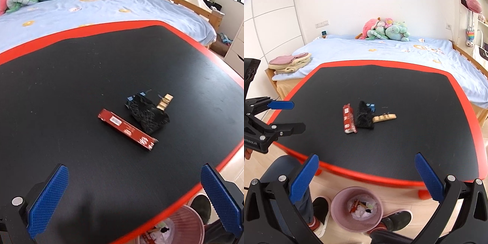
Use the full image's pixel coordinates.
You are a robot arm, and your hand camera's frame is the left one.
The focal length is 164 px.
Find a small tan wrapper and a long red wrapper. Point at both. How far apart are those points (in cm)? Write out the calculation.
Small tan wrapper: at (165, 102), depth ≈ 28.0 cm
Long red wrapper: at (126, 132), depth ≈ 22.7 cm
Difference across the image ≈ 8.0 cm
Depth difference = 28.0 - 22.7 = 5.3 cm
Distance = sqrt(difference across the image^2 + depth difference^2) = sqrt(8.0^2 + 5.3^2) = 9.6 cm
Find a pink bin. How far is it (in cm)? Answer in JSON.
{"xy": [170, 236], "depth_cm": 51.7}
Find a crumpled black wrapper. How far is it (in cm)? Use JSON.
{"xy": [148, 114], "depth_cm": 23.4}
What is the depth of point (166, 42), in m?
0.440
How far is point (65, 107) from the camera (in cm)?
25.4
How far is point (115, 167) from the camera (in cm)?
20.9
